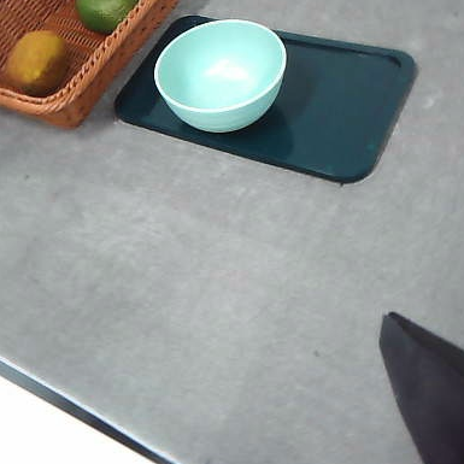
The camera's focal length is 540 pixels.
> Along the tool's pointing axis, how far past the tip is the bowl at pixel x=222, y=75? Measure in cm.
44.6 cm
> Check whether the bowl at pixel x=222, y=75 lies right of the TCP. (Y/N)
Y
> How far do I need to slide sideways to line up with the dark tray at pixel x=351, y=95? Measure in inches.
right 6.3 in
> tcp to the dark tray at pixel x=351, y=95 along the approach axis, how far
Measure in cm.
40.6 cm
